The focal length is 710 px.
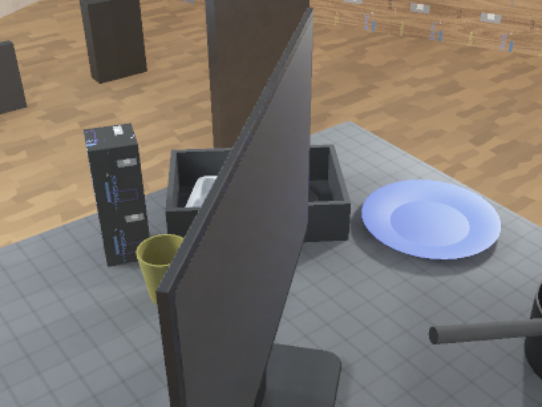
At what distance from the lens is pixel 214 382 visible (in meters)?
0.589

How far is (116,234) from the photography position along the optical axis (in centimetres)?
112.0

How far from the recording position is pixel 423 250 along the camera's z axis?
1157 millimetres

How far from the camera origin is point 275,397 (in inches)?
35.79

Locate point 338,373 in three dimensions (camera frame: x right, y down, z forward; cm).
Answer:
(8.9, 22.5, 94.1)

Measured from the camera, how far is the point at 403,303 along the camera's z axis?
3.503ft

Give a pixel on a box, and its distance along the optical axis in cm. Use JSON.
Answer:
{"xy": [117, 190], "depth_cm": 107.9}

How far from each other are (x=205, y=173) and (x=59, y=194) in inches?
61.16

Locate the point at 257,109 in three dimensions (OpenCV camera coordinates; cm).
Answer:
(-1.3, -8.5, 65.0)

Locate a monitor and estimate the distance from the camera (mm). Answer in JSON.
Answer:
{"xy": [243, 310], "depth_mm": 673}

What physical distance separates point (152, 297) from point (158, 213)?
9.42 inches

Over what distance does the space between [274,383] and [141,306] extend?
0.256 meters

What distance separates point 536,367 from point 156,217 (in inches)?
26.56

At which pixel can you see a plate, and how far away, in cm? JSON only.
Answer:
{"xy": [431, 220], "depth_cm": 124.3}

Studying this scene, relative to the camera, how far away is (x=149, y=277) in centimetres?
103.5

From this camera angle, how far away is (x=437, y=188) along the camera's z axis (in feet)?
4.305

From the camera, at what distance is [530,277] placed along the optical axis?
1.116 meters
